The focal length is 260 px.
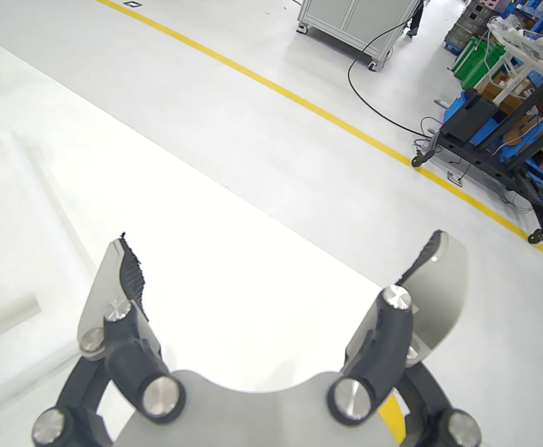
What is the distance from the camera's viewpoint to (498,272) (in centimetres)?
141.1

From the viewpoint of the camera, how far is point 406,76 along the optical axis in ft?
8.907

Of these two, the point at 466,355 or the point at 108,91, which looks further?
the point at 108,91

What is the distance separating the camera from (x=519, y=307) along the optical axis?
131.1cm

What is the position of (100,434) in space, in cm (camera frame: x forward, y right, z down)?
(7.1, -5.2, 6.4)

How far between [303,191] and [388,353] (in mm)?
1265

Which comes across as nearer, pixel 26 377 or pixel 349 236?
pixel 26 377

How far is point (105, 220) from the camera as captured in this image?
12.55 inches

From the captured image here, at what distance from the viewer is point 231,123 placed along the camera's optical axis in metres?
1.466

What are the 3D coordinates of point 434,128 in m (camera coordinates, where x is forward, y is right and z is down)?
(2.200, 1.411, -0.832)

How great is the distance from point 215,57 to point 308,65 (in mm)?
807

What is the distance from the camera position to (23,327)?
21.8cm

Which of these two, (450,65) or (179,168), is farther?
(450,65)

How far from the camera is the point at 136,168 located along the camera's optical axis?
37.3cm

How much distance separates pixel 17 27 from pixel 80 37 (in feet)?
1.422

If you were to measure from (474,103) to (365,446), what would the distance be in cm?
218.7

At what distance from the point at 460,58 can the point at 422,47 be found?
55.2cm

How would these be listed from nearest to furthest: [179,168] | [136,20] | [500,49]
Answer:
[179,168], [136,20], [500,49]

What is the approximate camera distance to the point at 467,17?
3863 millimetres

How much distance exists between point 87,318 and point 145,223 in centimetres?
26.8

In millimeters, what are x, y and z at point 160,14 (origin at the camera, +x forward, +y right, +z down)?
(2025, -936, -1749)

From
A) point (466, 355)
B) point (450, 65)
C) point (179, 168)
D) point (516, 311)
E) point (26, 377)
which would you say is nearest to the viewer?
point (26, 377)

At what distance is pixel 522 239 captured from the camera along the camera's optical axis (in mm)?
1678
